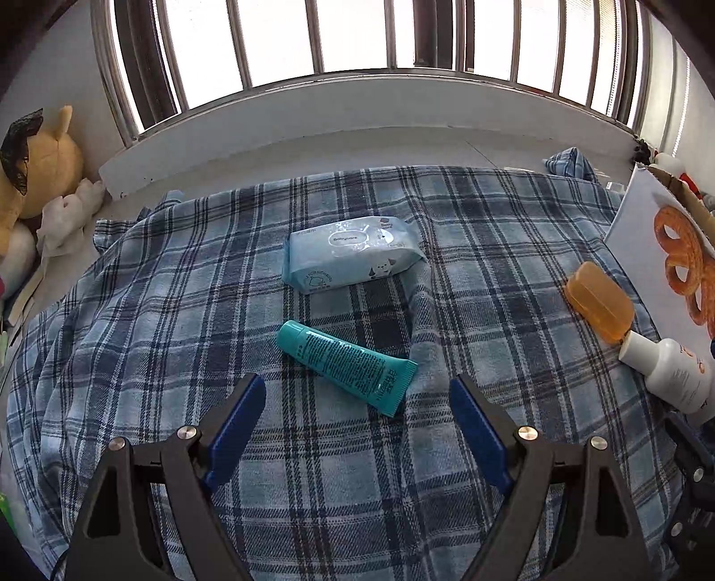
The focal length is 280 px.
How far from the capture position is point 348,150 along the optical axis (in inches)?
12.48

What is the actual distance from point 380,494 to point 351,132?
433 millimetres

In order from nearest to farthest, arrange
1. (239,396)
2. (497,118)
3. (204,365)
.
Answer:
(239,396) → (204,365) → (497,118)

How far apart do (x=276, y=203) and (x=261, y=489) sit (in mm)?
222

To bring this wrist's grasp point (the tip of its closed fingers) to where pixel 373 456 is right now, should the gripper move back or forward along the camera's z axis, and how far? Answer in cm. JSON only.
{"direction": "back", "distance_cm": 1.9}

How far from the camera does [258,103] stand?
31.2 cm

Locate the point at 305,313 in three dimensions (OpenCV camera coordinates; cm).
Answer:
(-3.1, 0.7, 16.3)

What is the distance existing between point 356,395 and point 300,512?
64 mm

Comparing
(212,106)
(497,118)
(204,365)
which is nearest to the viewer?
(204,365)

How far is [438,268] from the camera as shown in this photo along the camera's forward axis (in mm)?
178

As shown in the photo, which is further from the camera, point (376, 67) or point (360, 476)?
point (376, 67)

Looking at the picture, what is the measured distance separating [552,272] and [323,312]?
0.560 ft

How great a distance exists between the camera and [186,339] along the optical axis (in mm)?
156

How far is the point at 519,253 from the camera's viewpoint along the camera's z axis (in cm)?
18.2

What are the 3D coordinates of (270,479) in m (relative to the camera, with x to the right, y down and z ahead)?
(-0.041, 0.084, 0.105)

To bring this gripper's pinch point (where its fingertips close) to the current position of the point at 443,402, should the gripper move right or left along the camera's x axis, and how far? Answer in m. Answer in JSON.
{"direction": "right", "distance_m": 0.042}

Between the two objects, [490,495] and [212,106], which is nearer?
[490,495]

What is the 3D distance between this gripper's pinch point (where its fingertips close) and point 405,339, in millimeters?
35

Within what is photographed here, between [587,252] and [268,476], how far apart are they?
0.951 ft

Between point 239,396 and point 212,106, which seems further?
point 212,106

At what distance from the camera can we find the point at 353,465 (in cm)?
10.9

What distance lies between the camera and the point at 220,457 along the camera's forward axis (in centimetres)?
6.4

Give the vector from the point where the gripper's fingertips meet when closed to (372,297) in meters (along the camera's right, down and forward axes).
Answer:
(0.009, -0.037, 0.036)

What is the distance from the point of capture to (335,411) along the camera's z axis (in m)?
0.126

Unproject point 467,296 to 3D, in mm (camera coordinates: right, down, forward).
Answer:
(68, -3, 161)

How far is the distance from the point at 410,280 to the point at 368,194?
0.346ft

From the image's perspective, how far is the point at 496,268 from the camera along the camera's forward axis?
17.4 centimetres
